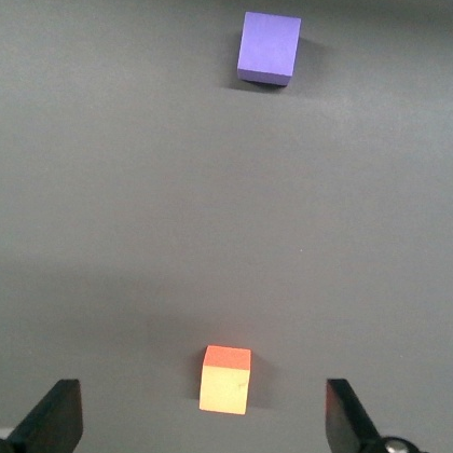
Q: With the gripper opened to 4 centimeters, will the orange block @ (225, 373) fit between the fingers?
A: no
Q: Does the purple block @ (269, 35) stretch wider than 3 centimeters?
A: yes
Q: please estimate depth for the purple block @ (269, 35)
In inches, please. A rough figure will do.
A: Somewhere near 18 inches.
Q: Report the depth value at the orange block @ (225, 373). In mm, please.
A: Roughly 521 millimeters.
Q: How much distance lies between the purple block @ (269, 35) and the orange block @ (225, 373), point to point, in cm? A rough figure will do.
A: Around 40 centimeters, point to point.
